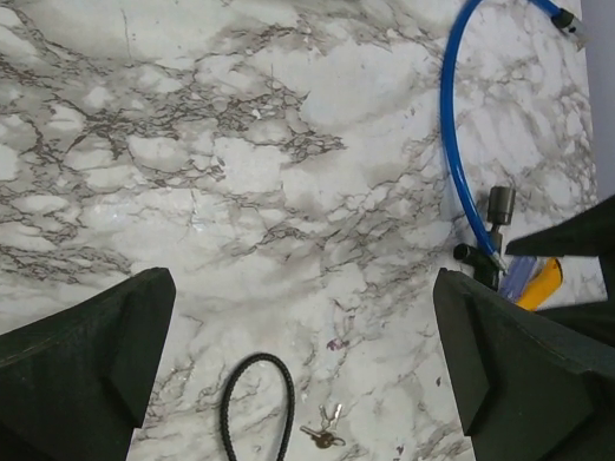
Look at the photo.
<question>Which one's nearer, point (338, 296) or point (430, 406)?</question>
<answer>point (338, 296)</answer>
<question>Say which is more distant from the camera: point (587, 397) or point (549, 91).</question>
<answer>point (549, 91)</answer>
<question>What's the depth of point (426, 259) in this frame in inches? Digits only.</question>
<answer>18.4</answer>
